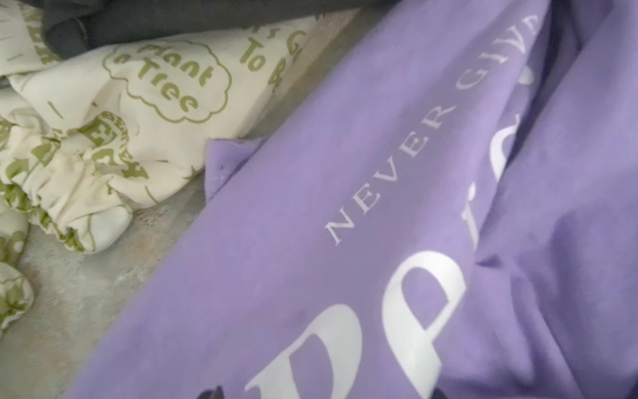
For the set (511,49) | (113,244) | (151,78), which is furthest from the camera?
(113,244)

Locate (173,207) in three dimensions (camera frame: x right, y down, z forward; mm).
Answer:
(-64, 3, 173)

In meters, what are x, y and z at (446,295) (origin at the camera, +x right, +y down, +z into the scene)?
(0.028, 0.020, 0.086)

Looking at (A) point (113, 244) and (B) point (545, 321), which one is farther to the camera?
(A) point (113, 244)

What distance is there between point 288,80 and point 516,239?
11.8 centimetres

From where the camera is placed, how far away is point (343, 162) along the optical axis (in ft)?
0.419

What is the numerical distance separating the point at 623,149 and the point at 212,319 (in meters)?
0.128

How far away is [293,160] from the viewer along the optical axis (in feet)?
0.442

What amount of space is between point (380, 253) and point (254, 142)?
0.255 ft

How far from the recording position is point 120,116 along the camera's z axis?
0.156 meters

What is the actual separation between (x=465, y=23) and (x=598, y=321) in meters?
0.099

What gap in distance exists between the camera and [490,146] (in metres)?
0.113

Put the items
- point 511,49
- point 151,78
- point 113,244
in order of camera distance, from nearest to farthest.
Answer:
point 511,49 < point 151,78 < point 113,244

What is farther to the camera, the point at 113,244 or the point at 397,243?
the point at 113,244

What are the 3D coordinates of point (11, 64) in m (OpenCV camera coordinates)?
(-0.127, -0.053, 0.162)

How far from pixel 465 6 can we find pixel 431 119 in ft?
0.154

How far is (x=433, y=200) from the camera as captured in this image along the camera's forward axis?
0.099 m

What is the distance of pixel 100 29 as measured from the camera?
0.160 meters

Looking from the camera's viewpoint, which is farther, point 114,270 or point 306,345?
point 114,270

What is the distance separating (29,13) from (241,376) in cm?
17.7

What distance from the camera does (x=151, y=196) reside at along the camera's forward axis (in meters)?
0.159

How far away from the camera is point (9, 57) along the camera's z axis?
6.41 inches

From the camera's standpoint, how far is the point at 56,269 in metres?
0.169
